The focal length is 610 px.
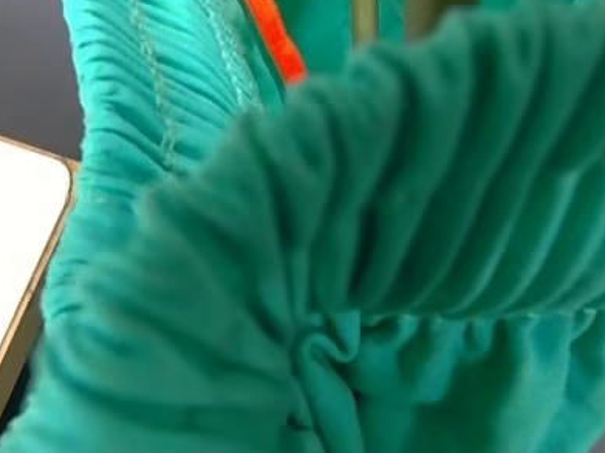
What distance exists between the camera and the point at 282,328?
0.063 metres

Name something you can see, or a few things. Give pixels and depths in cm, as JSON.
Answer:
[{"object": "bunched waistband", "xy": [327, 308], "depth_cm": 6.5}]

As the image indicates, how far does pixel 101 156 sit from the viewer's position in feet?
0.345

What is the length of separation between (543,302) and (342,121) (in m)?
0.031

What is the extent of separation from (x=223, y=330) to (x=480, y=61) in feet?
0.121

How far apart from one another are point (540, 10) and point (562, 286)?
1.15 inches

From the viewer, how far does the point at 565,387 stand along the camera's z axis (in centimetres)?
7.0

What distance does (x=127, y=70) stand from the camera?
108 mm

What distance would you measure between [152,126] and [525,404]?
0.074 meters

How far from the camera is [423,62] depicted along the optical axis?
0.061 m

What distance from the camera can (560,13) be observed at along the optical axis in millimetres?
63

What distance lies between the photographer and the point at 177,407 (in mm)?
56

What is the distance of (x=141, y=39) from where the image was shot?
0.114m

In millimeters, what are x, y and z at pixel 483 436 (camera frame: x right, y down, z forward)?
(20, 23, 65)

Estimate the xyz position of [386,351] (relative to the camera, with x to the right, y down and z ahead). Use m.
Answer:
(0.010, 0.015, 0.071)
